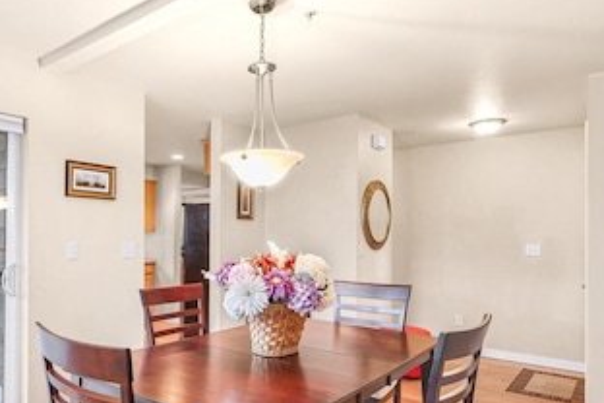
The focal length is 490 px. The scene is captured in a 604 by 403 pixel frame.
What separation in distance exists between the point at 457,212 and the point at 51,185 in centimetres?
439

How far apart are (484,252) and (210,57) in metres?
3.90

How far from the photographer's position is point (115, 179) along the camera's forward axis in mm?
3280

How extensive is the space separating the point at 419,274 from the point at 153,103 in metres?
3.64

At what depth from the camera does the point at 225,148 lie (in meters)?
4.56

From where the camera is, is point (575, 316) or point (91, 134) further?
point (575, 316)

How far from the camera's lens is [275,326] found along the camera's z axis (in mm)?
2027

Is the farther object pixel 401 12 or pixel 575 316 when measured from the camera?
pixel 575 316

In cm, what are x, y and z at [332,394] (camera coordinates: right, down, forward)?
(8, 63, 159)

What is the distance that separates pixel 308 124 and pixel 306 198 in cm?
68

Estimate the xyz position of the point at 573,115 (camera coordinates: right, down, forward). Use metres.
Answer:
(2.24, -0.70, 4.93)

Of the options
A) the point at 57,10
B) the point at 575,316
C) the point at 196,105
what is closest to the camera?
the point at 57,10

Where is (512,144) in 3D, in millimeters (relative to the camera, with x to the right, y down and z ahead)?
(2024, -541, 5654)

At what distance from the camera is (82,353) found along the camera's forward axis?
3.81 ft

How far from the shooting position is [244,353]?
2083mm

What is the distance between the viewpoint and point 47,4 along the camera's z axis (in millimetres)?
2236

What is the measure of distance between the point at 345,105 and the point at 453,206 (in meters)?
2.25

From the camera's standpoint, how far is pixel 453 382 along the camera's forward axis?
5.25 ft

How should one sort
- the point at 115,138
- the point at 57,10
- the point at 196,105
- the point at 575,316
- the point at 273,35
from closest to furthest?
the point at 57,10 → the point at 273,35 → the point at 115,138 → the point at 196,105 → the point at 575,316

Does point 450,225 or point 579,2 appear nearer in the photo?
point 579,2

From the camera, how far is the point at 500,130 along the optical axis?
5.43 metres

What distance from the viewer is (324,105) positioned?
4213mm

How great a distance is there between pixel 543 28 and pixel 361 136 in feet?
5.96
